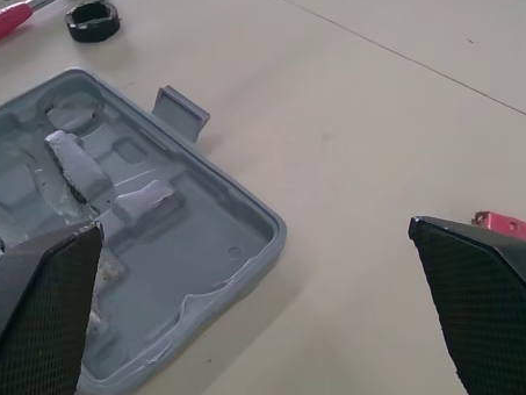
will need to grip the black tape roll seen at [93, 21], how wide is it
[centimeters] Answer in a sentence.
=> The physical width of the black tape roll seen at [93, 21] comes out to 4.2 cm.
